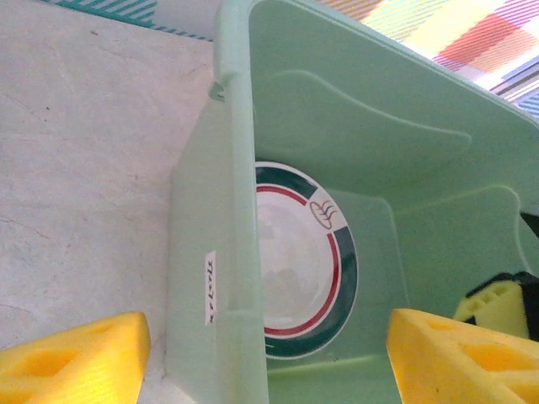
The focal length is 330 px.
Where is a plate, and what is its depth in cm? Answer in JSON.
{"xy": [303, 262], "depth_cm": 31.9}
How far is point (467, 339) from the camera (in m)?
0.071
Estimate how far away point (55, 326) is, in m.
0.238
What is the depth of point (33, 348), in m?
0.069
